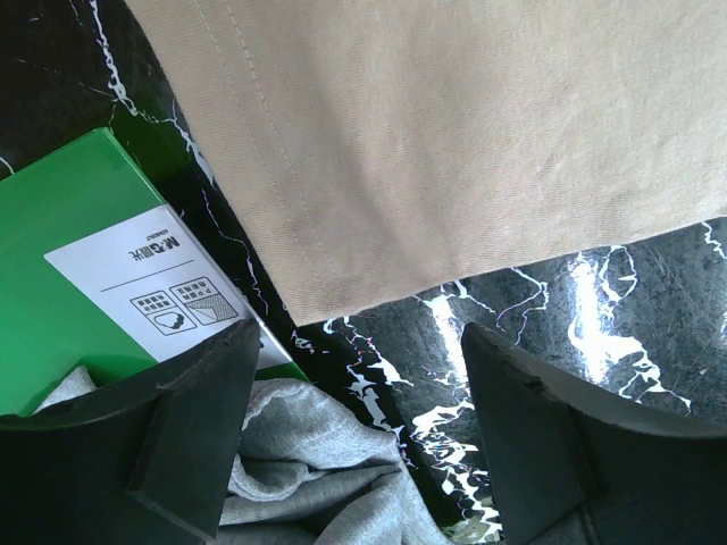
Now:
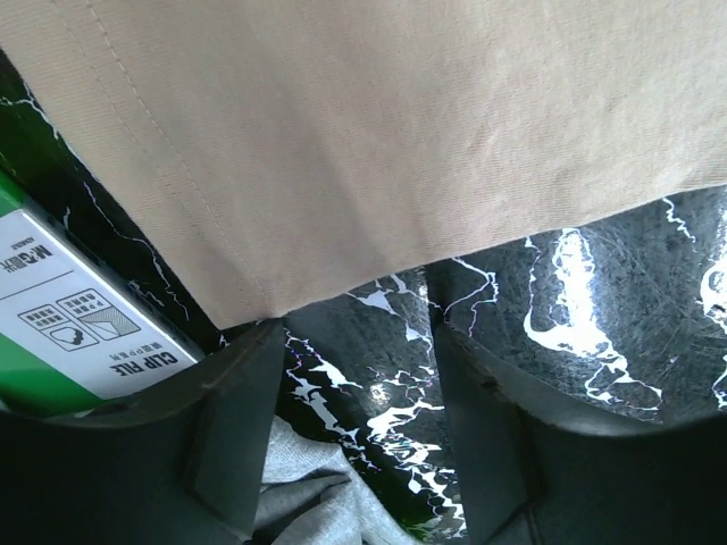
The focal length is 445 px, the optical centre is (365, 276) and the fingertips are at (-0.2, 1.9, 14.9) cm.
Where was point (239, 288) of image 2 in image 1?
[320, 287]
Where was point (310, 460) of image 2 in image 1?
[370, 446]
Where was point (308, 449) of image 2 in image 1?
[369, 435]
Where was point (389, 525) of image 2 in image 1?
[426, 520]
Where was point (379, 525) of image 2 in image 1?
[417, 520]
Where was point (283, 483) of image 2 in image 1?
[342, 468]
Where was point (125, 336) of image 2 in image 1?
[222, 321]
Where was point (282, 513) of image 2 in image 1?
[337, 498]
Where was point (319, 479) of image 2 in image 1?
[372, 468]
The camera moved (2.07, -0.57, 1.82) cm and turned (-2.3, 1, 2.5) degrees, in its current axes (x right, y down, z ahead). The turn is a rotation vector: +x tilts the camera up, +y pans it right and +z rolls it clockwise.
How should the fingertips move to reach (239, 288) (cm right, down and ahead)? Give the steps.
Same point in image 1: (320, 287)
Lens distortion: small
With the camera's turn undone = (320, 287) rotated by (2.3, -1, -2.5) degrees = (312, 271)
Disparity in x = 312 - 239 = 73 px
Pixels from centre = 312 - 365 = -53 px
Depth = (focal length * move right - pixels from centre * move ahead) / disparity = (445 * 2.07 - (-53) * 1.82) / 73 = (921.15 - (-96.46)) / 73 = 1017.61 / 73 = 13.9 cm
Right of the camera = (x - centre x) * depth / focal length = (239 - 365) * 13.9 / 445 = -3.9 cm
Down from the camera = (y - centre y) * depth / focal length = (288 - 276) * 13.9 / 445 = 0.4 cm
From the fingertips = (right, down, depth) - fingertips = (-3.9, 0.4, 13.9) - (-0.2, 1.9, 14.9) = (-3.7, -1.5, -1.0) cm
Would closing now pinch that exact spot? maybe
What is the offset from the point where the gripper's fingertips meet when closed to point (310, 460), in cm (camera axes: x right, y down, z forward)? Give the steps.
Same point in image 1: (370, 446)
Lens distortion: small
With the camera's turn undone = (370, 446) rotated by (2.3, -1, -2.5) degrees = (369, 426)
Disparity in x = 369 - 310 = 59 px
Pixels from centre = 369 - 365 = 4 px
Depth = (focal length * move right - pixels from centre * move ahead) / disparity = (445 * 2.07 - 4 * 1.82) / 59 = (921.15 - 7.28) / 59 = 913.87 / 59 = 15.5 cm
Right of the camera = (x - centre x) * depth / focal length = (310 - 365) * 15.5 / 445 = -1.9 cm
Down from the camera = (y - centre y) * depth / focal length = (460 - 276) * 15.5 / 445 = 6.4 cm
From the fingertips = (right, down, depth) - fingertips = (-1.9, 6.4, 15.5) - (-0.2, 1.9, 14.9) = (-1.7, 4.5, 0.6) cm
Would closing now pinch that exact spot? no
